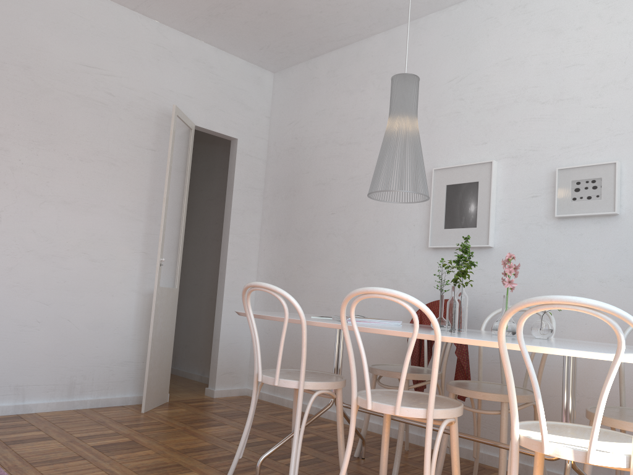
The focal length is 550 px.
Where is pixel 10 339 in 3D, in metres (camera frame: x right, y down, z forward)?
(-1.94, 0.58, 3.48)

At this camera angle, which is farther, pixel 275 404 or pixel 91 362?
pixel 275 404

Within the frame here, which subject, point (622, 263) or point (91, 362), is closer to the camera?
point (622, 263)

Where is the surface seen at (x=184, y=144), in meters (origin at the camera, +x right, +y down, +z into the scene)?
(-1.02, -0.80, 4.25)

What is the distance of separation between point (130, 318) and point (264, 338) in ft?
3.79

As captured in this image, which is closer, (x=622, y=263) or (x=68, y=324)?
(x=622, y=263)

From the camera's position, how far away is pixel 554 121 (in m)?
3.11

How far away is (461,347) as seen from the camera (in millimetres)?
3004

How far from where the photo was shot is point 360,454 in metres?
3.10

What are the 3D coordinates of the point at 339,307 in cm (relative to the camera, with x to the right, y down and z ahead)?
(17, 45, 412)

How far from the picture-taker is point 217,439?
325cm

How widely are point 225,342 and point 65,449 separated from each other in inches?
74.1

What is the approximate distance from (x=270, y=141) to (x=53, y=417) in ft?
9.23

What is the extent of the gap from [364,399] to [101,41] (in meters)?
3.28

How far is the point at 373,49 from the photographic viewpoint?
4185mm

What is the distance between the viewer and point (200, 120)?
4492mm

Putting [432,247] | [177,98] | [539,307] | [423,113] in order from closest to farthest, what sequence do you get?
[539,307]
[432,247]
[423,113]
[177,98]

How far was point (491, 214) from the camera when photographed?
10.7 ft

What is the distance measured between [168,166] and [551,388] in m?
2.87

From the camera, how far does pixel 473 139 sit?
3.47 metres

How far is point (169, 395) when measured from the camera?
4.23 metres

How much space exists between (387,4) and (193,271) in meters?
3.19

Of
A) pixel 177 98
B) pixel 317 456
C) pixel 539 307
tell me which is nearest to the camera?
pixel 539 307
